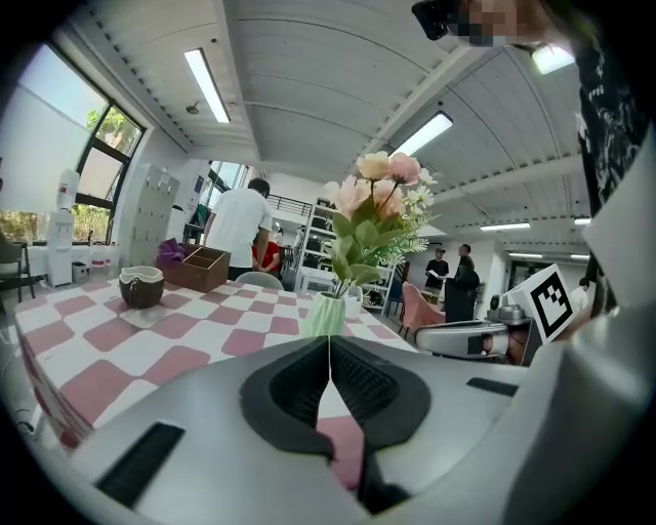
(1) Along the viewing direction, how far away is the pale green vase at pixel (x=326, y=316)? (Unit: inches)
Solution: 7.0
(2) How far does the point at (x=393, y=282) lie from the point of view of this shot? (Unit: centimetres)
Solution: 337.1
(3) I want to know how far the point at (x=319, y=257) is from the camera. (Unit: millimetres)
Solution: 2797
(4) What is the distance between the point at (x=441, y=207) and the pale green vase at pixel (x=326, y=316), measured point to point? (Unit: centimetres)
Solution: 450.3
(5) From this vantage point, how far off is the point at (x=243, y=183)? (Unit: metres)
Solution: 5.937
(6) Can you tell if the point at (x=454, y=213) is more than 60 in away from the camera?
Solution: Yes.
